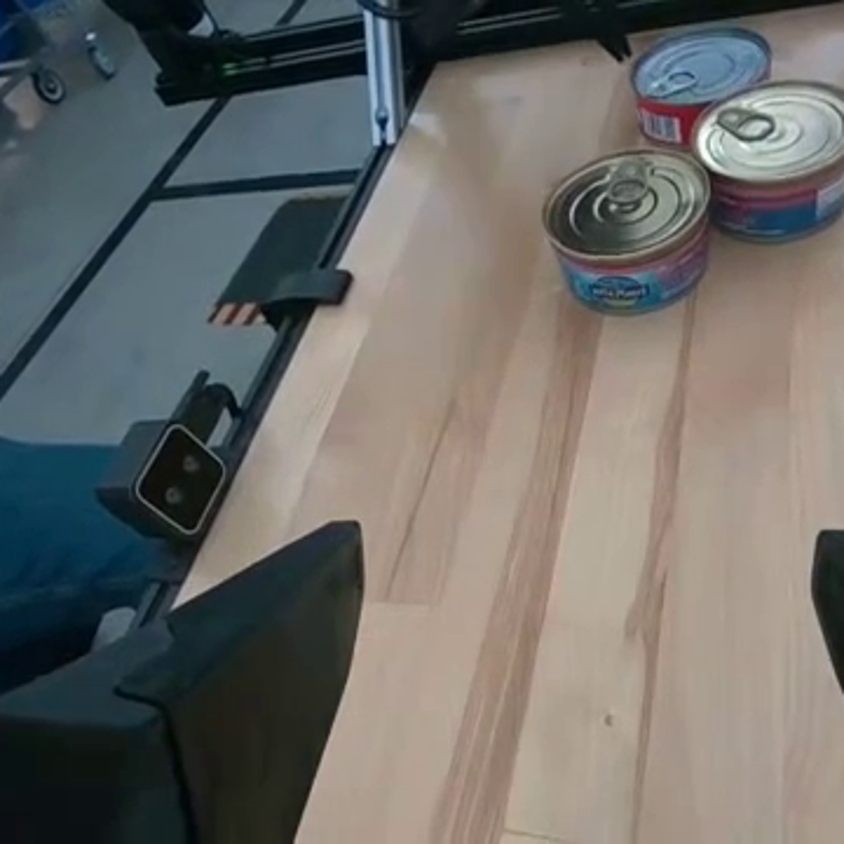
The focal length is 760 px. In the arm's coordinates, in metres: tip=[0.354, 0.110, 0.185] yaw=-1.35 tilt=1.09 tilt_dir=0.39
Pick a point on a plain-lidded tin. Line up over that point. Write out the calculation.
Plain-lidded tin: pixel (624, 209)
Where the gripper would land: (728, 835)
Error right in the picture ~ -0.002 m
Error up in the picture ~ 0.274 m
Picture right, in the arm's axes = (cos(yaw), sin(yaw)) = (cos(-1.35), sin(-1.35)) = (0.219, -0.976)
Picture up, in the arm's axes = (-sin(yaw), cos(yaw)) = (0.976, 0.219)
Move = error right * picture right + error up * picture up = -0.002 * (0.219, -0.976) + 0.274 * (0.976, 0.219) = (0.267, 0.062) m
Goal = tip + move = (0.354, 0.110) + (0.267, 0.062) = (0.621, 0.172) m
Length of the move = sqrt(0.267**2 + 0.062**2) = 0.274 m
Already lined up (within 0.02 m)? 0.274 >= 0.02, so no
